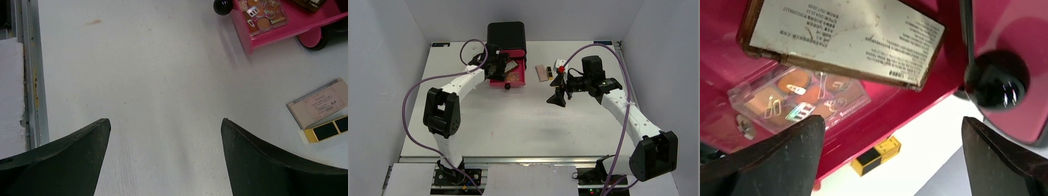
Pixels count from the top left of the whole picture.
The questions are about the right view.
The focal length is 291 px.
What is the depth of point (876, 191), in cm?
52.8
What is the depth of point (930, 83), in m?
0.236
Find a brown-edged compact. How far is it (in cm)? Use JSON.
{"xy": [841, 17], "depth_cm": 15.1}
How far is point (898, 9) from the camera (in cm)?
17.0
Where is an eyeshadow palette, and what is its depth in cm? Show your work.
Location: (793, 98)
Edge pixels: (730, 103), (866, 92)
Apparent span = sqrt((866 - 730)^2 + (103 - 92)^2) = 136 px
Real span: about 9.0 cm
Depth = focal length * real span / apparent span = 291 * 9.0 / 136 = 19.3 cm
